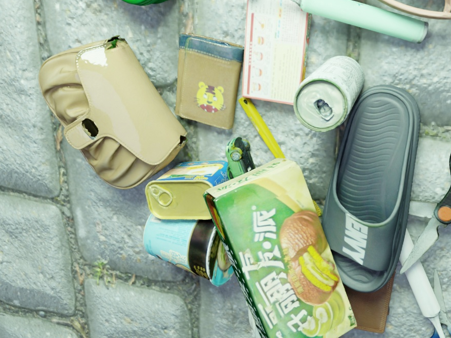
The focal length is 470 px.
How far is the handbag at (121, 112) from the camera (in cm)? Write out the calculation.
Opposite edges: (68, 50), (151, 176)
Physical size across the view ≈ 20.6 cm
Size in pixels = sqrt((151 - 68)^2 + (176 - 50)^2) = 151 px
Distance = focal length * physical size / size in pixels = 470 * 20.6 / 151 = 64.1 cm
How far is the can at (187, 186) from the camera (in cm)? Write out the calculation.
Opposite edges: (151, 181), (227, 180)
Physical size across the view ≈ 10.5 cm
Size in pixels = sqrt((227 - 151)^2 + (181 - 180)^2) = 76 px
Distance = focal length * physical size / size in pixels = 470 * 10.5 / 76 = 64.9 cm
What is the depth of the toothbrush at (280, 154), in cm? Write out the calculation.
Opposite edges: (243, 97), (318, 215)
Physical size across the view ≈ 18.6 cm
Size in pixels = sqrt((318 - 243)^2 + (215 - 97)^2) = 140 px
Distance = focal length * physical size / size in pixels = 470 * 18.6 / 140 = 62.4 cm
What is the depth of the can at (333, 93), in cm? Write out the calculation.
Opposite edges: (348, 56), (308, 127)
Physical size across the view ≈ 9.1 cm
Size in pixels = sqrt((348 - 308)^2 + (127 - 56)^2) = 81 px
Distance = focal length * physical size / size in pixels = 470 * 9.1 / 81 = 52.8 cm
